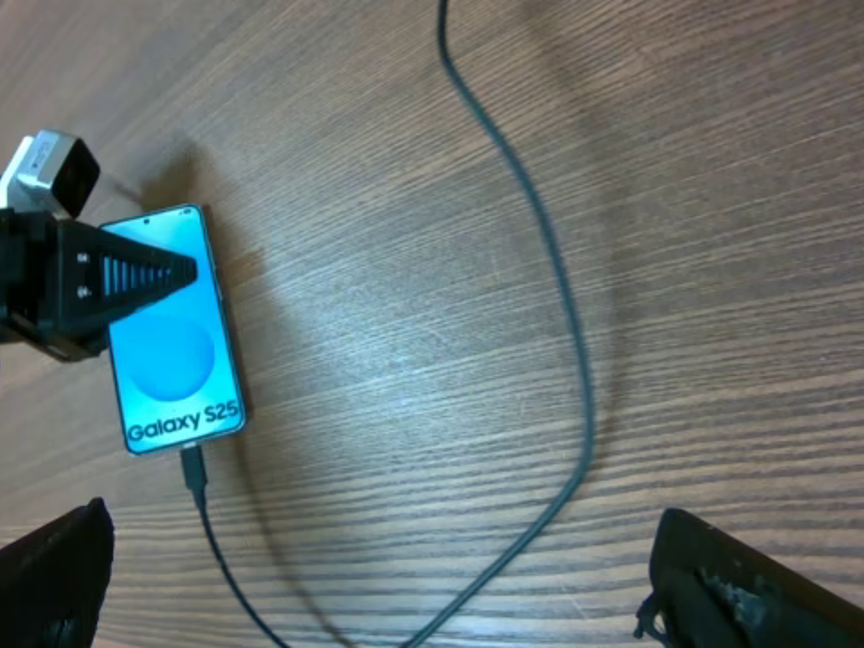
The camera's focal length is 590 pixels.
Would you say the phone is less than 20 centimetres from the gripper's fingertips? True or false?
false
